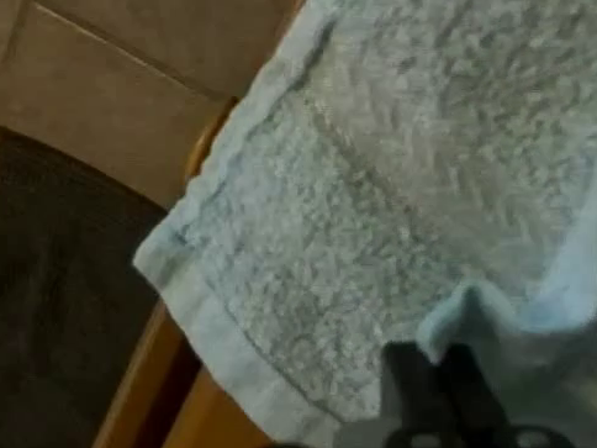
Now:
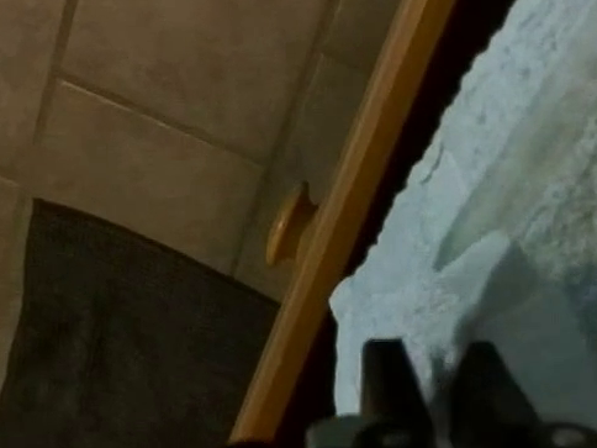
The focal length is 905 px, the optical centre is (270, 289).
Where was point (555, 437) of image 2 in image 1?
on the gripper
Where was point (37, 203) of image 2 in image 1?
[2, 131]
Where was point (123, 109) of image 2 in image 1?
[99, 40]
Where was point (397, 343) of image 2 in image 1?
on the gripper
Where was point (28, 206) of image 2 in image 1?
out of view
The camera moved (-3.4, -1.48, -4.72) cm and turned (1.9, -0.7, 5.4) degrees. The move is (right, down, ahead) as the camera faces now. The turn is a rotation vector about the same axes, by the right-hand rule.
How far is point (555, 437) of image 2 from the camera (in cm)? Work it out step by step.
Same point in image 1: it moves with the camera, so can't triangulate
Depth by eye ≈ 12.9 cm
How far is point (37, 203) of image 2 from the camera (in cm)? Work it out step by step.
Same point in image 1: (2, 131)
Lens distortion: small
Corrected for the turn = (2, 131) rotated by (-1.9, 0.7, -5.4) degrees = (3, 187)
Shift in x = 3 − 37 = -34 px
Pixels from centre = 3 − 270 = -267 px
Depth = (focal length × move right − pixels from centre × move ahead) ÷ shift = (905 × (-3.4) − (-267) × (-4.72)) ÷ (-34) = (-3077 − 1260.24) ÷ (-34) = -4337.24 ÷ (-34) = 127.6 cm
